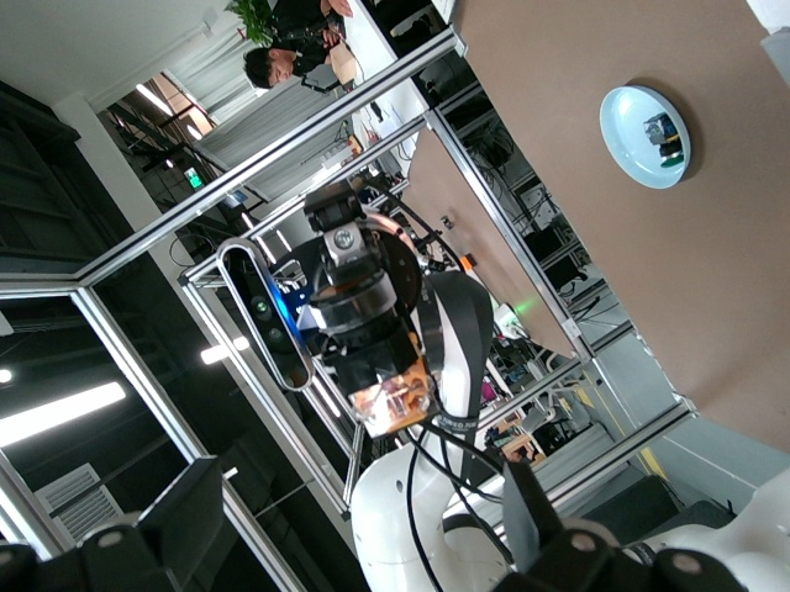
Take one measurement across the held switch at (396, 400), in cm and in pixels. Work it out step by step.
Actual span ≈ 2.4 cm
Edges: (385, 380), (409, 425)
Apparent span = √((409 - 385)² + (425 - 380)²) = 51 px
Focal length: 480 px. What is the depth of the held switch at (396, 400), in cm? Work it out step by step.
Distance from the camera = focal length · actual span / apparent span = 480 · 2.4 / 51 = 22.6 cm
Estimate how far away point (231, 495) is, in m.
1.251
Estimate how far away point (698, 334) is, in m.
1.015
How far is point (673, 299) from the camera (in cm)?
101.9
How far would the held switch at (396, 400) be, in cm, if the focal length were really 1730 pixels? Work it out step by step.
Distance from the camera = focal length · actual span / apparent span = 1730 · 2.4 / 51 = 81.4 cm
